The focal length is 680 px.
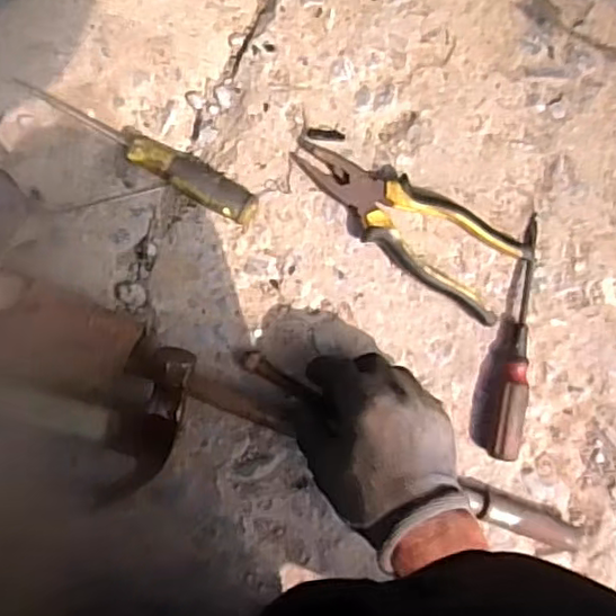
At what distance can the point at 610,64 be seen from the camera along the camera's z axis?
56.0 cm

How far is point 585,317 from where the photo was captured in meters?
0.573

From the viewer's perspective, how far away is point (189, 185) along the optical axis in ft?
1.648

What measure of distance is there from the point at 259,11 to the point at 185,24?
6.0 cm

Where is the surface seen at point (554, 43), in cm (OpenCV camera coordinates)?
(21.0, -22.5, 55.4)

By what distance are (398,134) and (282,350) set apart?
199 millimetres

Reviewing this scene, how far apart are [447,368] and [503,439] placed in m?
0.070

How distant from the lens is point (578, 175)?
0.560m

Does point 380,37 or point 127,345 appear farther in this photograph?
point 380,37

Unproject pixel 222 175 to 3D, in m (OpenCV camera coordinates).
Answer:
(-0.066, -0.104, 0.533)

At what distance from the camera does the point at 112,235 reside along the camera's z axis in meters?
0.528

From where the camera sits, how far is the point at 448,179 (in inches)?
21.57

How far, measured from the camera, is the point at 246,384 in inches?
21.40

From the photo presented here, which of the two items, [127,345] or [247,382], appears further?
[247,382]

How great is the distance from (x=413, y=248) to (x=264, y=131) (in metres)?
0.151

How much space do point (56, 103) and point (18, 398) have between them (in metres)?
0.218

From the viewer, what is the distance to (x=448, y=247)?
0.555 m

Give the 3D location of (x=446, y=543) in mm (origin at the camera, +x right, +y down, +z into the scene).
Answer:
(85, 143, 427)

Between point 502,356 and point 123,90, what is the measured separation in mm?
365

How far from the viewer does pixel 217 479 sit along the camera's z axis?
0.547 metres

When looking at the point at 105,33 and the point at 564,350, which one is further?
the point at 564,350
